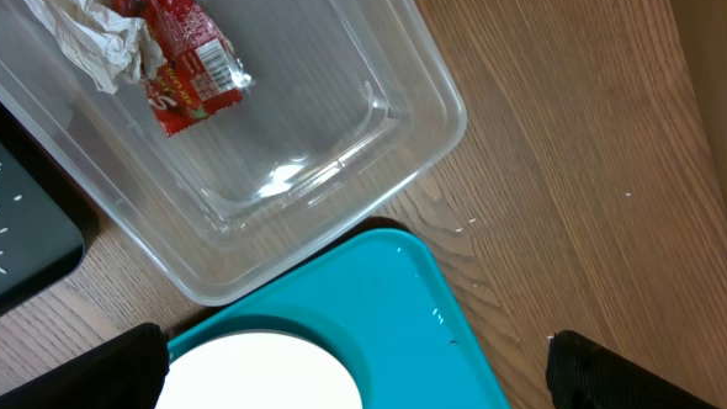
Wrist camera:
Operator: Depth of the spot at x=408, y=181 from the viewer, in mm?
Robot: It's about 329 millimeters away.
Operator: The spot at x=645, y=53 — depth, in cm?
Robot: Estimated at 35.4 centimeters.
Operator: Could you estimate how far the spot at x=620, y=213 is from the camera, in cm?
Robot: Around 39.2 centimeters.
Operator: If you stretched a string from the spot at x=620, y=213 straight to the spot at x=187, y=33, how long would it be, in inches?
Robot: My estimate is 16.0 inches.
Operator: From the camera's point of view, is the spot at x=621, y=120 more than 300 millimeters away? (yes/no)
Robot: yes
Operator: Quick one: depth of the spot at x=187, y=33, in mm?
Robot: 251 millimeters.
